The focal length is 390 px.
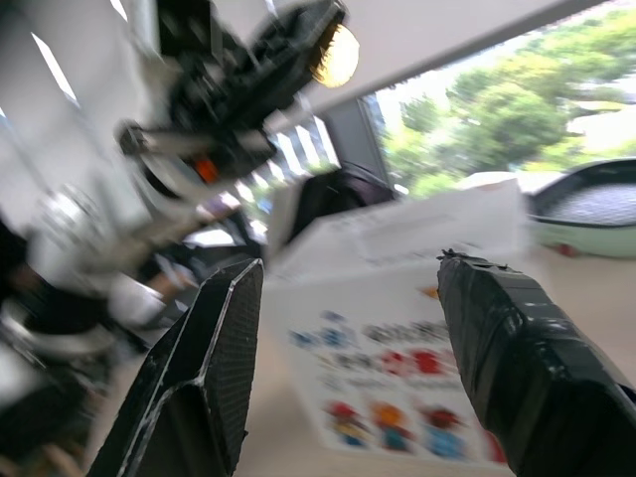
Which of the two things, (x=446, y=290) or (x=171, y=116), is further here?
(x=171, y=116)

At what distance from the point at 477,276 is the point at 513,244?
0.102 metres

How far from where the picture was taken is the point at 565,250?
409 mm

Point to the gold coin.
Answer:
(336, 56)

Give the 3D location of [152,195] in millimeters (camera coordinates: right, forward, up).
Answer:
(-91, 222, 25)

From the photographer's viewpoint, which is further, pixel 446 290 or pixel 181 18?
pixel 181 18

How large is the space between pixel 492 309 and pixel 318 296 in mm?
160

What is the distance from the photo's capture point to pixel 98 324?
0.315m

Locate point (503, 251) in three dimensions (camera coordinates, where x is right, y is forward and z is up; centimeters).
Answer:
(8.2, 16.6, -0.6)

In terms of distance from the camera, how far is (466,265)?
85 mm

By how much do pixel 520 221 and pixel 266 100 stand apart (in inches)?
5.14

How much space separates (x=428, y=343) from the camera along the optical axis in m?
0.203

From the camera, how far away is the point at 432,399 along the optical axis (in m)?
0.219

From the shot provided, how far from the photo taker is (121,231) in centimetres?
24.6

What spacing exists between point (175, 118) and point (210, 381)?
6.23 inches

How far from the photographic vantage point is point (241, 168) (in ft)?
0.664

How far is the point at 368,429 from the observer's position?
0.255 meters

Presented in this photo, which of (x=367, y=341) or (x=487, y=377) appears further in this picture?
(x=367, y=341)
